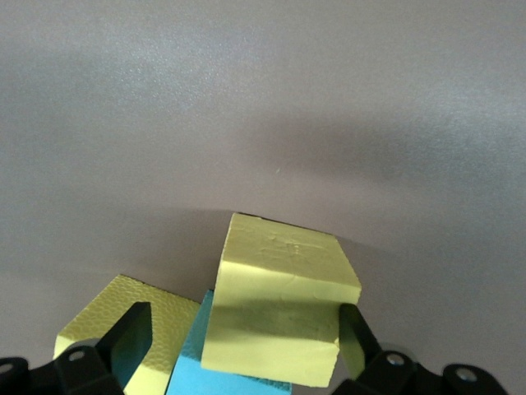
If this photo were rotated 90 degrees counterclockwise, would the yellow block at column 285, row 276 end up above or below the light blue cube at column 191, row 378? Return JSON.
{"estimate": "above"}
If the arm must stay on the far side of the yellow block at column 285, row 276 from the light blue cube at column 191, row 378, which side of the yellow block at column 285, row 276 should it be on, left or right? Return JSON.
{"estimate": "right"}
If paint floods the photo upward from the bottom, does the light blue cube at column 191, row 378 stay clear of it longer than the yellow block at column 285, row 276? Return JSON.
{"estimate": "no"}
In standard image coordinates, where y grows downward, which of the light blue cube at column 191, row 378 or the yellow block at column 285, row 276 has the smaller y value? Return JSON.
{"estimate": "the yellow block"}
